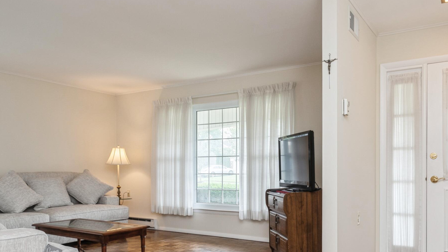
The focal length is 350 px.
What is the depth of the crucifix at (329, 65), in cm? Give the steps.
Edge pixels: (335, 58), (328, 88)
Physical size: about 23.2 cm
Size in the image = sqrt((335 - 328)^2 + (88 - 58)^2) = 31 px
Distance = focal length * physical size / size in the image = 350 * 23.2 / 31 = 261.9 cm
